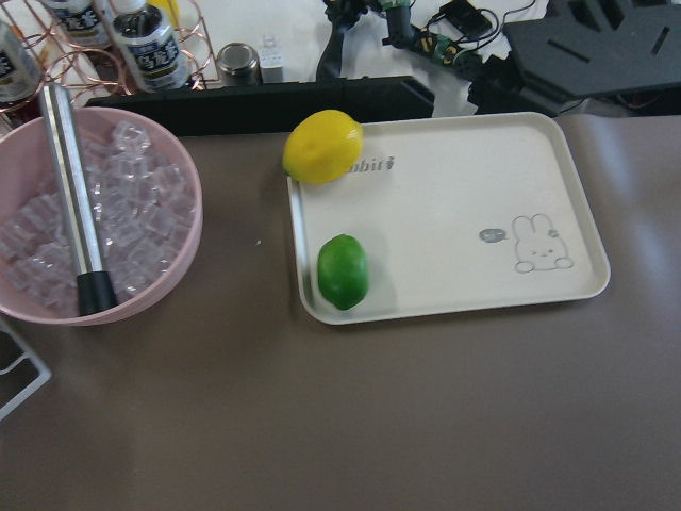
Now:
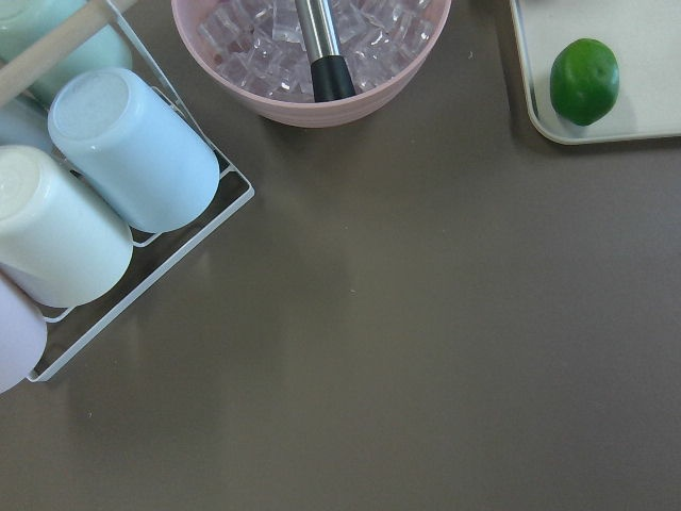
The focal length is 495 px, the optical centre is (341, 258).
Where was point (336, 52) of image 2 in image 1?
[98, 268]
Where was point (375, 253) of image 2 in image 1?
[155, 435]
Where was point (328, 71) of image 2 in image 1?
[89, 286]
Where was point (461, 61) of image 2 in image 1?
[249, 248]
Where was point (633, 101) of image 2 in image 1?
[395, 282]
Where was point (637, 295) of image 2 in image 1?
[393, 465]
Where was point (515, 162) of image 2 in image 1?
[290, 341]
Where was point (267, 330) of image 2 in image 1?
out of view
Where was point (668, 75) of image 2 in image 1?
[426, 257]
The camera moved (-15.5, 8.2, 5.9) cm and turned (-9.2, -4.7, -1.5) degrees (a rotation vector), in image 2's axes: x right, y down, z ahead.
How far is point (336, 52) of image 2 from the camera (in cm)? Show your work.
Same point in image 1: (98, 268)
Lens distortion: small
Corrected for the turn = (98, 268) rotated by (9.2, 4.7, 1.5) degrees = (145, 183)
Parallax in x = 145 − 336 = -191 px
Pixels from centre = 145 − 341 = -196 px
Depth = (focal length × move right − pixels from centre × move ahead) ÷ parallax = (495 × (-15.5) − (-196) × 5.9) ÷ (-191) = (-7672.5 − (-1156.4)) ÷ (-191) = -6516.1 ÷ (-191) = 34.1 cm
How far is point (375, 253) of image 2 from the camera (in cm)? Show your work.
Same point in image 1: (155, 435)
Lens distortion: small
Corrected for the turn = (155, 435) rotated by (9.2, 4.7, 1.5) degrees = (203, 342)
Parallax in x = 203 − 375 = -172 px
Pixels from centre = 203 − 341 = -138 px
Depth = (focal length × move right − pixels from centre × move ahead) ÷ parallax = (495 × (-15.5) − (-138) × 5.9) ÷ (-172) = (-7672.5 − (-814.2)) ÷ (-172) = -6858.3 ÷ (-172) = 39.9 cm
